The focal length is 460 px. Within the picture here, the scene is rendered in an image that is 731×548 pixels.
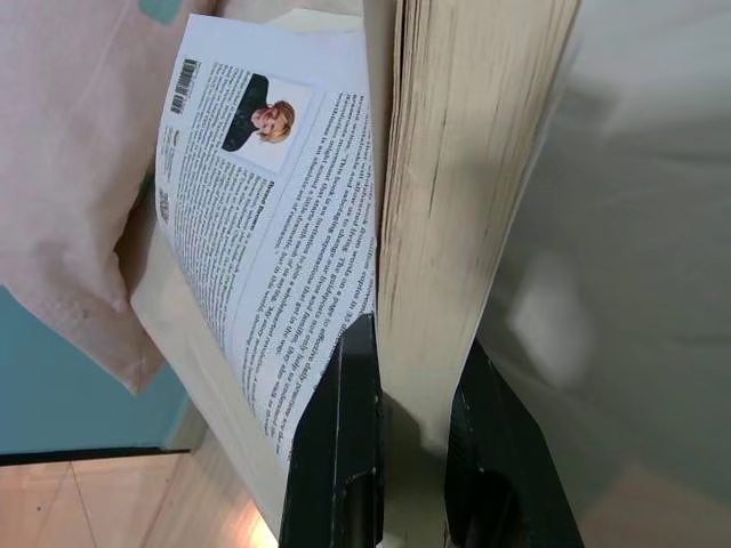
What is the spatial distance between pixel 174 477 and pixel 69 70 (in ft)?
3.04

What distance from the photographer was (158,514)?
3.208 ft

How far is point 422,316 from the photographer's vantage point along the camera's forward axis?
7.3 centimetres

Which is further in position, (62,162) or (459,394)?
(62,162)

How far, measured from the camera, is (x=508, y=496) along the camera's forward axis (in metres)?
0.07

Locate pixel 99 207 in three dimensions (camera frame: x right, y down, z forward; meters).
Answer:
(-0.178, -0.042, 0.319)

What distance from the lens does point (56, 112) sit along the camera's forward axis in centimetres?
28.2

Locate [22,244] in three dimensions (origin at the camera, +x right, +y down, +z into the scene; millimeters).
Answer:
(-221, -15, 305)

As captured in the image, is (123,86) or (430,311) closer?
(430,311)

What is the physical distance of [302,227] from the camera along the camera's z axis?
0.13 meters

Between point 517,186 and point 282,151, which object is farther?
point 282,151

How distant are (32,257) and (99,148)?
3.38 inches

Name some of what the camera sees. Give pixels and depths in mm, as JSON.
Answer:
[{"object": "book", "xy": [457, 171], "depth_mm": 68}]

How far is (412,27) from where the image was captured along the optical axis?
0.212ft

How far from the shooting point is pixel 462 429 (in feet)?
0.23

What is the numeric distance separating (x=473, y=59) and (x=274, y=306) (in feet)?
0.29

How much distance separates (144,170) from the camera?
1.092 ft

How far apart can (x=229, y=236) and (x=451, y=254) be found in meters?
0.10
